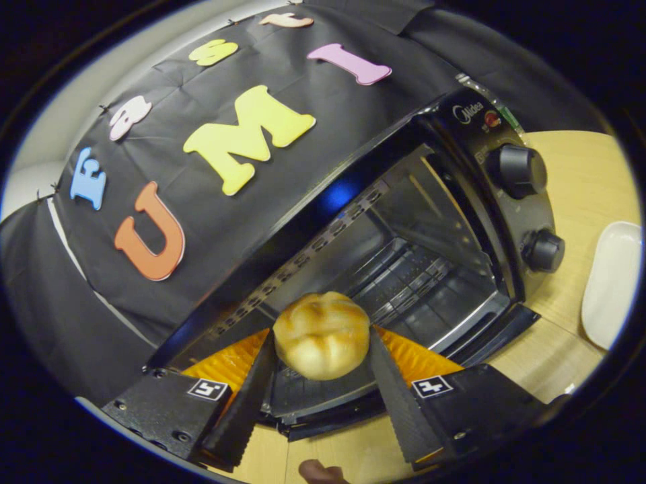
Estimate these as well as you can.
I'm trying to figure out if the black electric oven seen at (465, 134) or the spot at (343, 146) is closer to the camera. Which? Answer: The black electric oven seen at (465, 134).
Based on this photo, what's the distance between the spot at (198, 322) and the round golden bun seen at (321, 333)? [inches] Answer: 3 inches.
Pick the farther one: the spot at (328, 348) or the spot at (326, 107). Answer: The spot at (326, 107).
